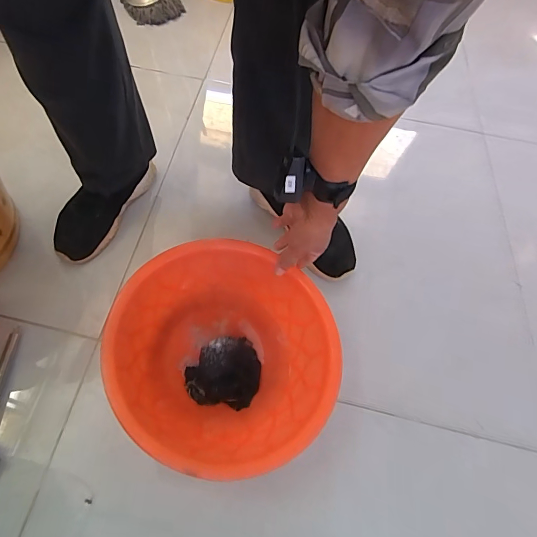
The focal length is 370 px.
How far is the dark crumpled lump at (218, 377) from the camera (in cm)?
63.2
